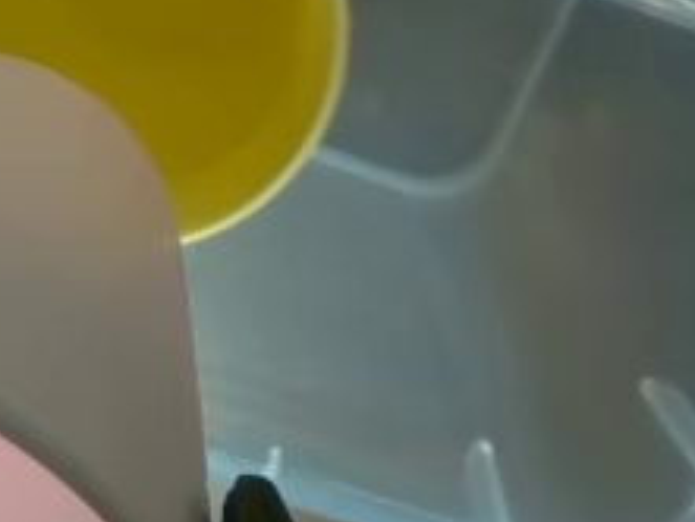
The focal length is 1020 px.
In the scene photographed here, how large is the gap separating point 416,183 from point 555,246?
0.151 feet

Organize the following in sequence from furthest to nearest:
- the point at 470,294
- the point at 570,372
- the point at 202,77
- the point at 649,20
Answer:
1. the point at 470,294
2. the point at 649,20
3. the point at 570,372
4. the point at 202,77

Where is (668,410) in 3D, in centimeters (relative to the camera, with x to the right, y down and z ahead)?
(5.6, 2.6, 19.5)

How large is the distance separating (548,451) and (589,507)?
1.8 cm

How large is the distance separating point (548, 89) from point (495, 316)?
0.067 metres

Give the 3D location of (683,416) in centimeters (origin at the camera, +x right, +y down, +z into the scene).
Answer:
(5.8, 2.7, 19.1)

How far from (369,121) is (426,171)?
0.023 m

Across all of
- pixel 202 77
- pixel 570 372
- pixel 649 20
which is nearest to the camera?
pixel 202 77

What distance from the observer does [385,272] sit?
31.1 cm

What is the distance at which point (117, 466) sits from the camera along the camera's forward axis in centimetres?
8.3

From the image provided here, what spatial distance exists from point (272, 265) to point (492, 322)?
0.217 ft

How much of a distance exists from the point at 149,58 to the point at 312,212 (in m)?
0.113

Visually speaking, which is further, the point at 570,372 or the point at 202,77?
the point at 570,372

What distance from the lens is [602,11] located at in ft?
0.922

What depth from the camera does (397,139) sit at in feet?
0.958

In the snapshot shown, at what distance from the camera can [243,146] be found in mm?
197

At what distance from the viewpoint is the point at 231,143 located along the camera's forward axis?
19.7 cm

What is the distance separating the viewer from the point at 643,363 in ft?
0.689

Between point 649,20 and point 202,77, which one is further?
point 649,20

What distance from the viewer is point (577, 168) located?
301 millimetres

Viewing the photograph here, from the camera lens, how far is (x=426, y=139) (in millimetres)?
293

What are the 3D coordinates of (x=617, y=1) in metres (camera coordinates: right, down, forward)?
(0.071, -0.069, 0.280)

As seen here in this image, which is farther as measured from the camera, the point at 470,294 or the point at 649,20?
the point at 470,294
